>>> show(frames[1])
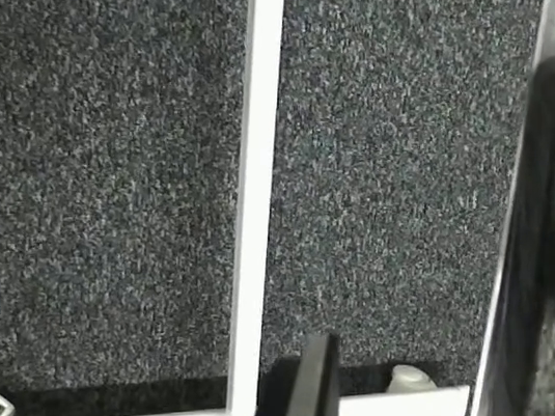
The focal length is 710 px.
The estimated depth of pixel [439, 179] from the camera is 1.062 m.
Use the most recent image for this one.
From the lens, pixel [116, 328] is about 0.994 m away.
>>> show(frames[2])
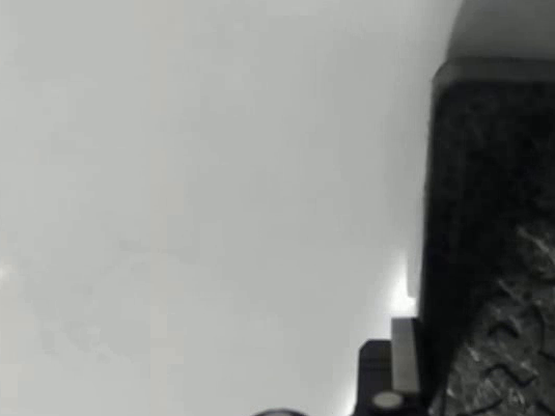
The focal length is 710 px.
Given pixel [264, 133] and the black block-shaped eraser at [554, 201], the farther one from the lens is pixel [264, 133].
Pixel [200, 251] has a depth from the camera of 0.197 m.
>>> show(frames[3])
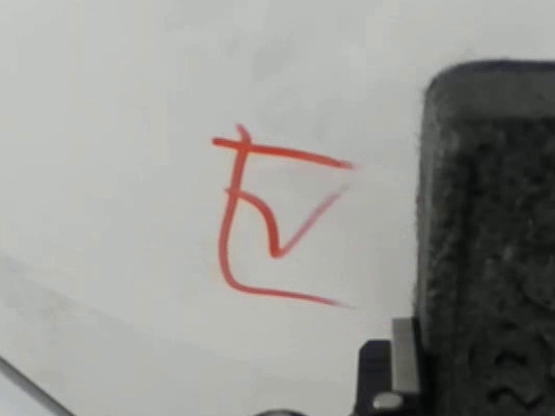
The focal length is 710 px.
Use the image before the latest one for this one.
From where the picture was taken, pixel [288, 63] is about 0.171 m away.
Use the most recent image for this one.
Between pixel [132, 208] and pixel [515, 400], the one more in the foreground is pixel [515, 400].
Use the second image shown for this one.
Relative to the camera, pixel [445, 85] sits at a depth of 0.133 m.
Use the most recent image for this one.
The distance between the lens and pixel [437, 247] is 0.129 m.
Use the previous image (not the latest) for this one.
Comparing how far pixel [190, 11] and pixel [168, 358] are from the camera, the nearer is pixel [190, 11].
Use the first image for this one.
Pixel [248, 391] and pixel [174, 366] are 0.173 m apart.
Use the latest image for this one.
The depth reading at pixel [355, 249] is 0.176 m.
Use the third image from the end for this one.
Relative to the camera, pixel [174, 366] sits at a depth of 1.028 m.
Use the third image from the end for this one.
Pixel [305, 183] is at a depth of 1.011 m.
